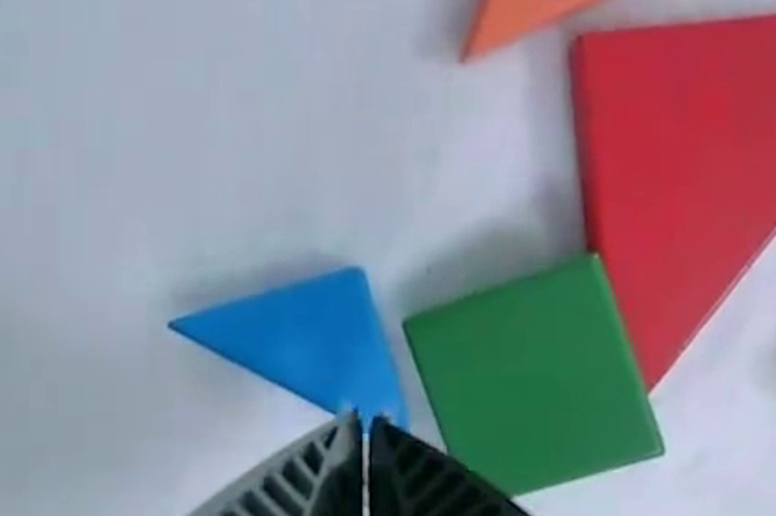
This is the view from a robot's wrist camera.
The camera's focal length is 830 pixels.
What is the position of the green square expressed in the camera frame? Axes: x forward, y left, z up. Answer in cm.
(13.4, -2.3, -1.4)
how far is the light blue triangle from the camera along each axis (x forward, y left, z up)? give three numbers in cm.
(13.4, 1.4, -0.9)
